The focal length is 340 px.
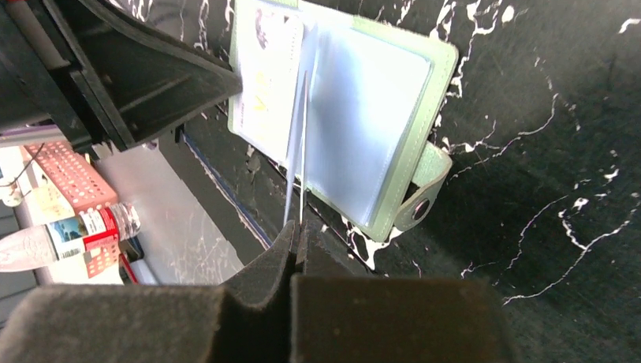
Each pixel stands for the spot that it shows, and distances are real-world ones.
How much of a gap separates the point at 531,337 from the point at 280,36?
0.193 m

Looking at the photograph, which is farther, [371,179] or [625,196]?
[371,179]

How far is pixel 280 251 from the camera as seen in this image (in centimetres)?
10.3

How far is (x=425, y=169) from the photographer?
0.161 meters

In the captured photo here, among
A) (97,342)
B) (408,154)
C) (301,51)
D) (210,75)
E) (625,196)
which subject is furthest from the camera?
(210,75)

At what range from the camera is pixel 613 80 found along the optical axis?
10.9 centimetres

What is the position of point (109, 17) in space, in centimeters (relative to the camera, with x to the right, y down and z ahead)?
(-10.3, -8.0, 16.6)

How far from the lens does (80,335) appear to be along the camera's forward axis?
0.096 feet

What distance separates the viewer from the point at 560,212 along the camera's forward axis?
0.127 metres

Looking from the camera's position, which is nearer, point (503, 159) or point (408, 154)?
point (503, 159)

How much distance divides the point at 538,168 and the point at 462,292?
0.120 meters

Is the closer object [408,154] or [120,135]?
[408,154]

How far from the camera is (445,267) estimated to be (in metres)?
0.169

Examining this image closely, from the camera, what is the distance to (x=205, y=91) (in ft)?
0.720

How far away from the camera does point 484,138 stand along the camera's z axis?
14.1 cm

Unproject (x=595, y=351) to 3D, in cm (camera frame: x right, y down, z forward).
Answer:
(10.6, 6.5, 12.9)

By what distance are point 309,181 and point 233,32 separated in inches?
4.87

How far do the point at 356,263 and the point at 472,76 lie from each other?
0.129 m

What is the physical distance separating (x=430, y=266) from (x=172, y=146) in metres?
0.323

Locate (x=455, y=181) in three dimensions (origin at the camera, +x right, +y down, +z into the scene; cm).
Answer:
(6.1, 0.0, 15.5)

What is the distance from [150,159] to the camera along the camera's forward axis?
0.464m

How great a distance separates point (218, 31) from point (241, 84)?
66mm

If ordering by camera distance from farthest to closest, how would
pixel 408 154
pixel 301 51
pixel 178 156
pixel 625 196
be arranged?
pixel 178 156, pixel 301 51, pixel 408 154, pixel 625 196
